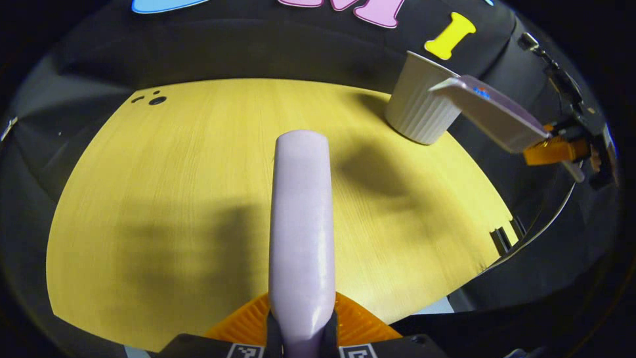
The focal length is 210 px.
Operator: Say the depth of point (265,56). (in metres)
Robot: 0.517 metres
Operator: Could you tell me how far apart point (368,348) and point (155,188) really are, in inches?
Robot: 13.5 inches
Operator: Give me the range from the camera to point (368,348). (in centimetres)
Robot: 5.8 centimetres
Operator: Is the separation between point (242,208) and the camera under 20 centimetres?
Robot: no
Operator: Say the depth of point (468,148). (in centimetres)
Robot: 61.7 centimetres
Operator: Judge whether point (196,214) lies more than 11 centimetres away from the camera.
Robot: yes
